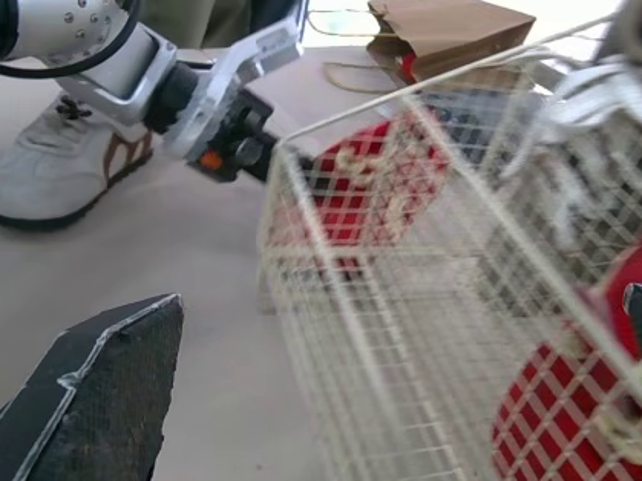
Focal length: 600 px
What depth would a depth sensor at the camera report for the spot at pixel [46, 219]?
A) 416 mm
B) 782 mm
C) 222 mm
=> A
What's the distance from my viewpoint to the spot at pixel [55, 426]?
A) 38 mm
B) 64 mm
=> B
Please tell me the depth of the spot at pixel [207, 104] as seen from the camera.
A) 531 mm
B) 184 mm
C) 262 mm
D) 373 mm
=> D
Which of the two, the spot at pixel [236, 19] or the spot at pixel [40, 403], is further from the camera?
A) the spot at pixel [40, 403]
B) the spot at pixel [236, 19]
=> B
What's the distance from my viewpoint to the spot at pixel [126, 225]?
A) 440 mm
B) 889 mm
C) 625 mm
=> A
